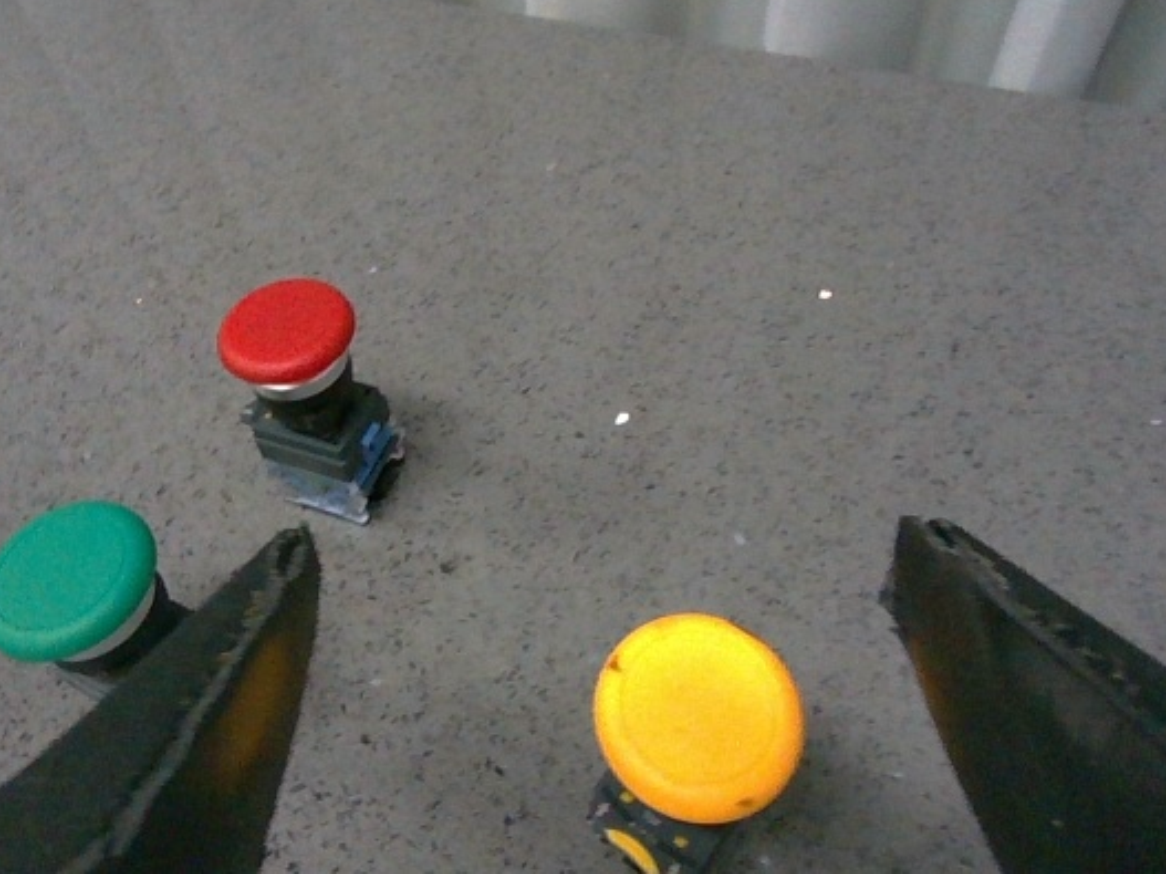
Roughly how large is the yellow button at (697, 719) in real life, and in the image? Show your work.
Real size ≈ 3.9 cm
Edge pixels: (628, 789), (770, 647)
Size in the image = √((770 − 628)² + (789 − 647)²) = 201 px
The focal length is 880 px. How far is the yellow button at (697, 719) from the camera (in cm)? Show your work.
Distance from the camera = focal length × real size ÷ size in the image = 880 × 3.9 ÷ 201 = 17.1 cm
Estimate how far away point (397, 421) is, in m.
0.318
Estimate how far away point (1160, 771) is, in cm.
6.4
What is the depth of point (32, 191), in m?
0.435
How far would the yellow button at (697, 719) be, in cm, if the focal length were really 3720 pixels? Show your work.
Distance from the camera = focal length × real size ÷ size in the image = 3720 × 3.9 ÷ 201 = 72.2 cm
